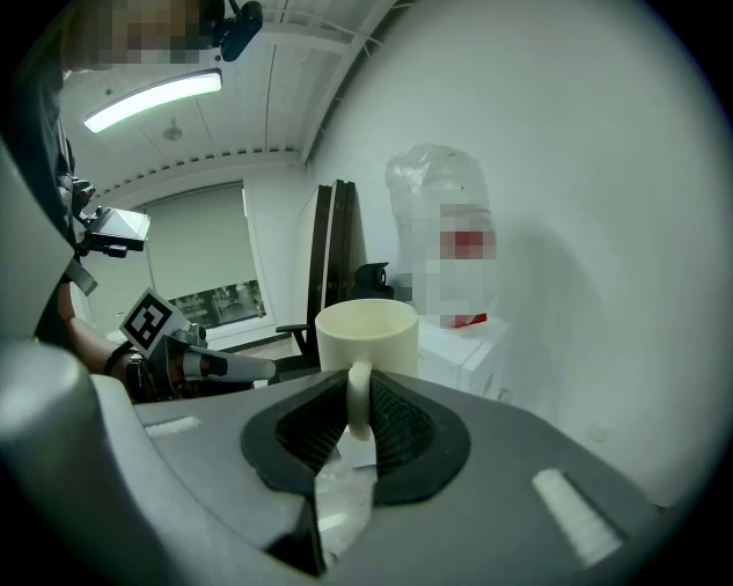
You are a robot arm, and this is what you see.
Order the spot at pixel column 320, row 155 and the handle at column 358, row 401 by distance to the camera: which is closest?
Between the spot at pixel column 320, row 155 and the handle at column 358, row 401, the one that comes first in depth is the handle at column 358, row 401.

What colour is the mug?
The mug is a pale cream yellow.

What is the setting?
An indoor room

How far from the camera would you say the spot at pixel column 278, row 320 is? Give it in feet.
The spot at pixel column 278, row 320 is at a depth of 7.3 feet.

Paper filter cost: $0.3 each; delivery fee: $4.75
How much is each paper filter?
Each paper filter costs $0.3.

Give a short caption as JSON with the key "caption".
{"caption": "A gripper's view of a mug in a white-walled room"}

